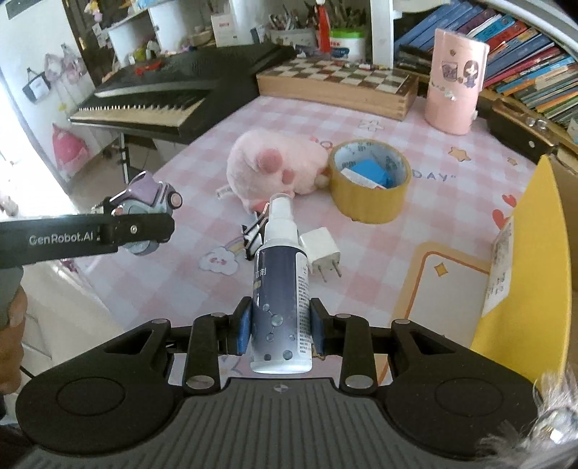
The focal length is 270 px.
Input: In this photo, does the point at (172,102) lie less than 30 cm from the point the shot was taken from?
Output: No
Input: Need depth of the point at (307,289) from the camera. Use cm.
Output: 13.7 cm
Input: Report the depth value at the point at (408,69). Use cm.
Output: 42.4 cm
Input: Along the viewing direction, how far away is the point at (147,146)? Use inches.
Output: 71.3 in
